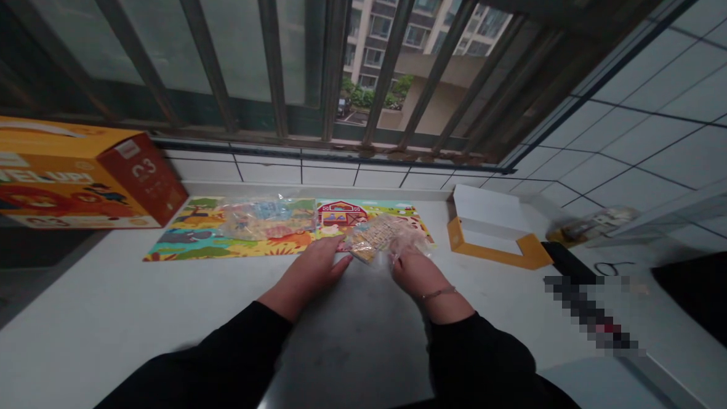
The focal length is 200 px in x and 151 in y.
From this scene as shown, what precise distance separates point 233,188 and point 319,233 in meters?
0.275

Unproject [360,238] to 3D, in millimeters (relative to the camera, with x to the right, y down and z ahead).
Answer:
(-6, 104, 458)

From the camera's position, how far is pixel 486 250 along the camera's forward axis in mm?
505

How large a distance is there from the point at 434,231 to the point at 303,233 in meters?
0.363

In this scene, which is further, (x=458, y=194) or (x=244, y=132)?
(x=458, y=194)

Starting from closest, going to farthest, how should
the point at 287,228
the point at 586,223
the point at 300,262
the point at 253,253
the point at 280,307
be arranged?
the point at 280,307 → the point at 300,262 → the point at 253,253 → the point at 287,228 → the point at 586,223

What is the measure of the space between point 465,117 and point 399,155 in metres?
0.372

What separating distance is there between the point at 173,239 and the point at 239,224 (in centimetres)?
11.9

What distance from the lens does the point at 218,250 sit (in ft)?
1.302

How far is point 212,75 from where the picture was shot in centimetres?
32.8

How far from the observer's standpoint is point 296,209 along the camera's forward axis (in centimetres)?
53.3

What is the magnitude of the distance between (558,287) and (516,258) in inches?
4.56

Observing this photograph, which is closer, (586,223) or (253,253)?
(253,253)

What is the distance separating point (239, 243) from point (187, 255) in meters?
0.088

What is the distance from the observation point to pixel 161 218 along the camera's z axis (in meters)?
0.406

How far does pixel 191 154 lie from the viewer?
418 millimetres

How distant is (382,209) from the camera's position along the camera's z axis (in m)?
0.601

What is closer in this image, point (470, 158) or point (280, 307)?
point (280, 307)

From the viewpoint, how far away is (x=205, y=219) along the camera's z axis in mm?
452

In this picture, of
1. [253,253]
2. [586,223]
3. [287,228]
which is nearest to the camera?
[253,253]

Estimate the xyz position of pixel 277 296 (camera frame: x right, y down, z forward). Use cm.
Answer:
(-12.8, 18.2, 29.9)

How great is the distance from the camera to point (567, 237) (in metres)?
0.571

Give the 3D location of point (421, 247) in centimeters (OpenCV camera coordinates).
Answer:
(14.5, 14.1, 49.4)
